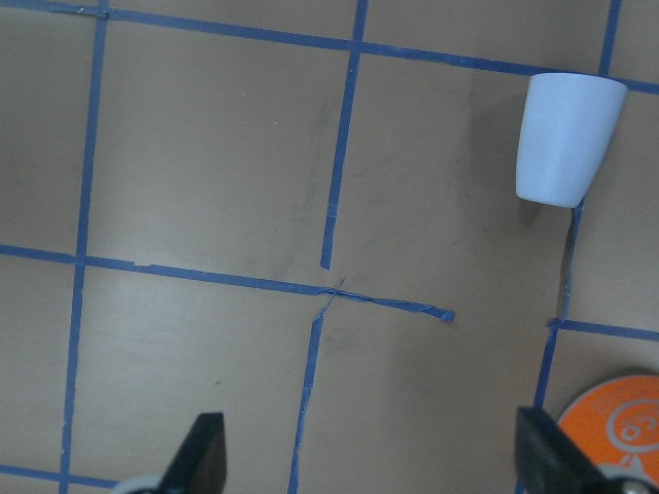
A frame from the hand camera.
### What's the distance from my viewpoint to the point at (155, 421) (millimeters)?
494 millimeters.

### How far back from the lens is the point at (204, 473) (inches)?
4.9 inches.

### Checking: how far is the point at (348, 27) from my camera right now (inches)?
17.6 inches.

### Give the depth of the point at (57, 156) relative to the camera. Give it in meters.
0.465 meters.

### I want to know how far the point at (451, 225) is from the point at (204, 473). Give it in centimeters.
38.4 centimeters.

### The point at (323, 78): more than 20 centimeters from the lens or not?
Yes.

